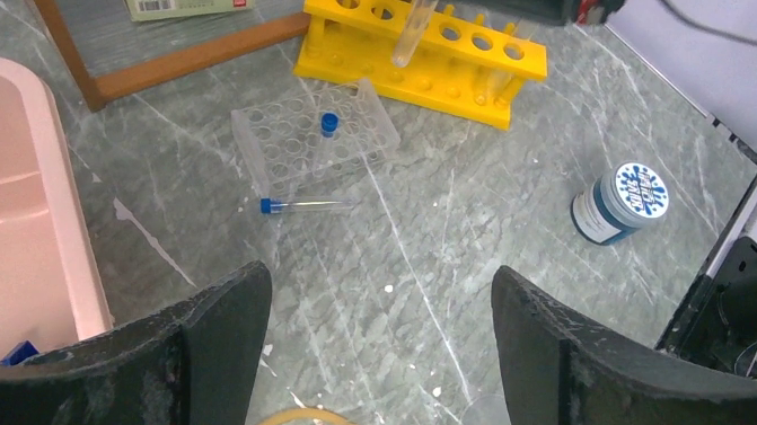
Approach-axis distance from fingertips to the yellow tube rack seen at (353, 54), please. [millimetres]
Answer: 363 mm more.
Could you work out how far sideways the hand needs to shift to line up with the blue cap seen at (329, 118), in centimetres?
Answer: I'd say 5.1 cm to the left.
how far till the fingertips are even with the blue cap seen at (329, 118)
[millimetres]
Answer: The blue cap seen at (329, 118) is 215 mm ahead.
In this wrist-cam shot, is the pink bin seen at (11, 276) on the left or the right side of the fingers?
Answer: Should be left.
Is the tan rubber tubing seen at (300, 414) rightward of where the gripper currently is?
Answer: nope
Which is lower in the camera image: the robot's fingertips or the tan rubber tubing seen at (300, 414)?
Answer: In the camera image, the tan rubber tubing seen at (300, 414) appears lower than the robot's fingertips.
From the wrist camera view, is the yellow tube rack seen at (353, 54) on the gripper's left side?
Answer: yep
